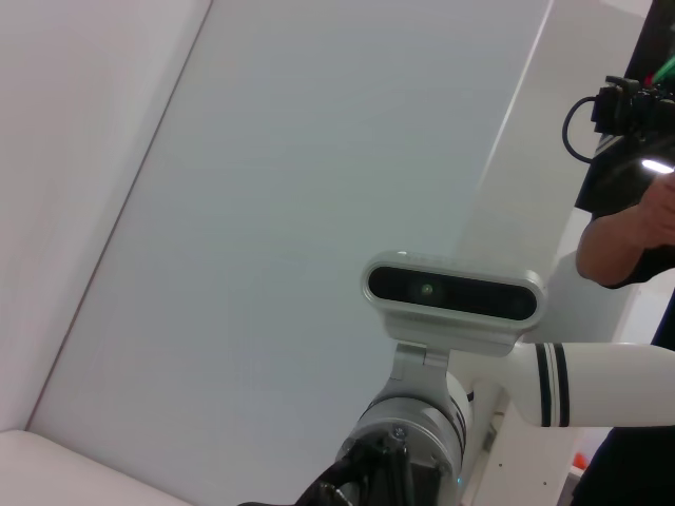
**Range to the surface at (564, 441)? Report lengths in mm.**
1746 millimetres.

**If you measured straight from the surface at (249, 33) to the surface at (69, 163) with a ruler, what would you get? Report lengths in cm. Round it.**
27 centimetres.

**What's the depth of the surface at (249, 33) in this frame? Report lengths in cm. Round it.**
77 centimetres.

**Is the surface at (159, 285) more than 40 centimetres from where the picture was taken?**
Yep.

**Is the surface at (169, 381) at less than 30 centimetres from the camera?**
Nope.

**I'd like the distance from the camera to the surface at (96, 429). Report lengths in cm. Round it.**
75 centimetres.

